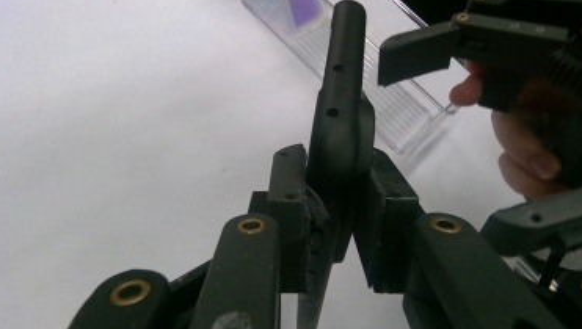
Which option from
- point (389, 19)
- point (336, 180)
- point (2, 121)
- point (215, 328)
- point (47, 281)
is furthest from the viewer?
point (389, 19)

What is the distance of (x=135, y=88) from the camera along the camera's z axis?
286mm

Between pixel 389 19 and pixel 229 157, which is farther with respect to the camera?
pixel 389 19

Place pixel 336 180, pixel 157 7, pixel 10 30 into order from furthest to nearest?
1. pixel 157 7
2. pixel 10 30
3. pixel 336 180

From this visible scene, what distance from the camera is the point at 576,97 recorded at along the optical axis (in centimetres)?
15.8

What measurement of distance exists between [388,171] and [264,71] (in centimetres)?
27.8

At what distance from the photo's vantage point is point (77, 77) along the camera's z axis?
27.2 centimetres

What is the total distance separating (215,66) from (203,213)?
5.97 inches

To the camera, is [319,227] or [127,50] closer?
[319,227]

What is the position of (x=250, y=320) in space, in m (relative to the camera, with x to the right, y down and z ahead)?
(-0.006, 0.023, 0.050)

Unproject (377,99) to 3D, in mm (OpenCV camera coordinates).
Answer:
(98, -74, 387)

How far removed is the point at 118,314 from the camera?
0.175 ft

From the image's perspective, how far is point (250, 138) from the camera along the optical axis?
30.2cm

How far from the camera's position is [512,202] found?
15.18 inches

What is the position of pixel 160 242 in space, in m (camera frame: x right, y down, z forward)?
(-0.090, 0.053, 0.233)

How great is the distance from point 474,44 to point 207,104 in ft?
0.697

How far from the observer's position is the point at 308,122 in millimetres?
334

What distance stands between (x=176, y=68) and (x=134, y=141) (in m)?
0.088

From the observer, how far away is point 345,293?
262mm

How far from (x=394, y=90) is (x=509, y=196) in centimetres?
18.1

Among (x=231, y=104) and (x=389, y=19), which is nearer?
(x=231, y=104)

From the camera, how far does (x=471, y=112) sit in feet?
1.460

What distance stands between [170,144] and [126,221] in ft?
0.229
